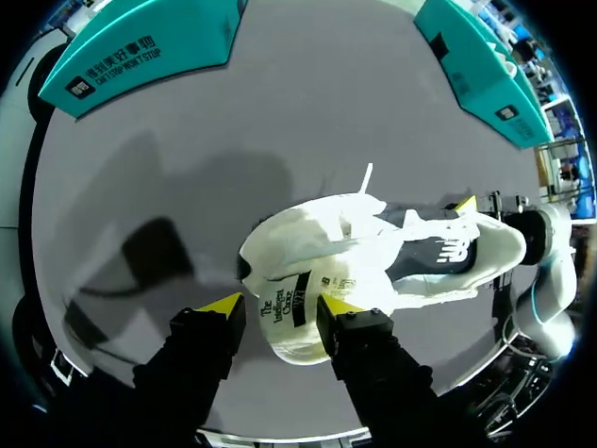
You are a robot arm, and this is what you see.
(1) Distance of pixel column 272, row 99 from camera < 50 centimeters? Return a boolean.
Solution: true
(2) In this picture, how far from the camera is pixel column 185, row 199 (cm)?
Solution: 19.5 centimeters
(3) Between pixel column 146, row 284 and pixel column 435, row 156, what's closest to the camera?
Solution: pixel column 146, row 284
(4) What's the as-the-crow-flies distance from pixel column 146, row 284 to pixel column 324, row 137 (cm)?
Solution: 28.1 centimeters
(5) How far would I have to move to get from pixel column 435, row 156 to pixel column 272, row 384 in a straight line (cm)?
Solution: 38.3 centimeters
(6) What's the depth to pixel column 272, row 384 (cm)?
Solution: 20.2 centimeters
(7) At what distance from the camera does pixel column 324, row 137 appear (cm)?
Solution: 20.7 centimeters
